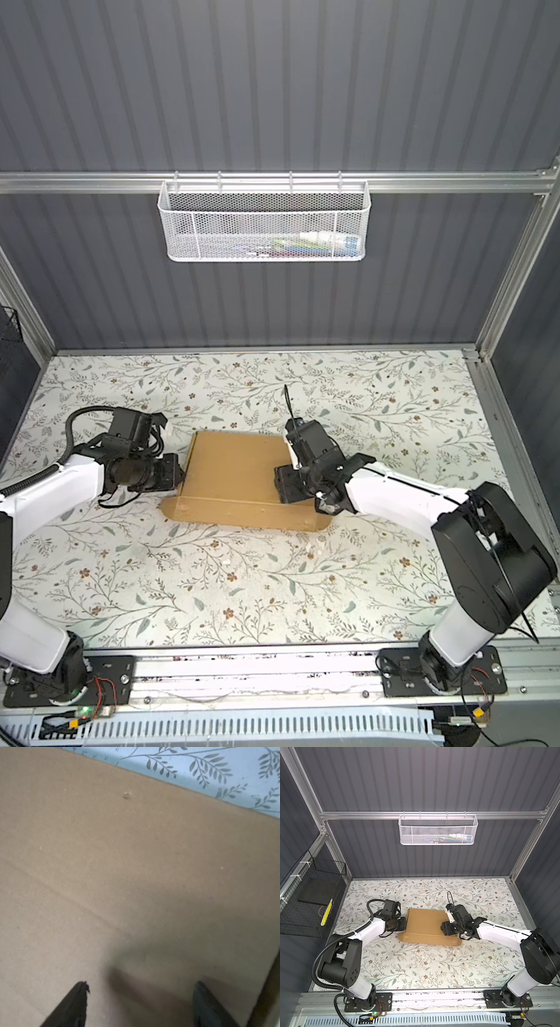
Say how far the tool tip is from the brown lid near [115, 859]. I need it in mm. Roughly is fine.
75
